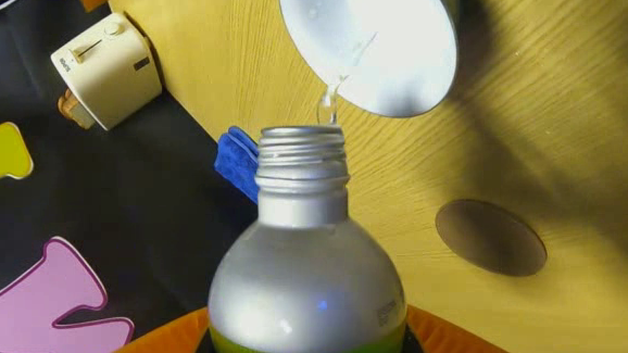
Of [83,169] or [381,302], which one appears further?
[83,169]

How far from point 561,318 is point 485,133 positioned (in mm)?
275

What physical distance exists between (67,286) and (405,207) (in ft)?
1.539

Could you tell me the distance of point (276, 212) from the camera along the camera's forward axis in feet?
0.280

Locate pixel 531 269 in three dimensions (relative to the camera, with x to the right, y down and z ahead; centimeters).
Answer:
(19.2, 9.8, 25.4)

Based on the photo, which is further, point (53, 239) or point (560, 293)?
point (53, 239)

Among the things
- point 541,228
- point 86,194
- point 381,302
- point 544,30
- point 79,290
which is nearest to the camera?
point 381,302

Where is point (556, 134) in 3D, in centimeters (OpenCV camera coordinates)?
(12.7, -2.2, 14.8)

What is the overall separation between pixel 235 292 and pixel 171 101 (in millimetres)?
649

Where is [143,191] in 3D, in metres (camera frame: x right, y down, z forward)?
(-0.278, 0.032, 0.520)

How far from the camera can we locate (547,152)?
0.162 meters

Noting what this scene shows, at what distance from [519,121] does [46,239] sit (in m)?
0.598

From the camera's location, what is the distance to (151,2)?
367 mm

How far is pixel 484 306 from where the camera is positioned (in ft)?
1.263

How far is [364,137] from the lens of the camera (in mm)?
289

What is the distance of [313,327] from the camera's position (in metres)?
0.073

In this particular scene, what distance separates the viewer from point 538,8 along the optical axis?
0.347 feet

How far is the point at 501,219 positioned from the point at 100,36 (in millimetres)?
609

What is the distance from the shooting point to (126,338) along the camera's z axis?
37.7 centimetres

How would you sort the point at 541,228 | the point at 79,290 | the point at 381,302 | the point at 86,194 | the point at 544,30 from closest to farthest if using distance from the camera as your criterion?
the point at 381,302 < the point at 544,30 < the point at 541,228 < the point at 79,290 < the point at 86,194

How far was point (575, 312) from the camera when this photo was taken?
9.65 inches

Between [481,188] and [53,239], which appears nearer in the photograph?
[481,188]

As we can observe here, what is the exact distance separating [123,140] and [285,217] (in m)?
0.592
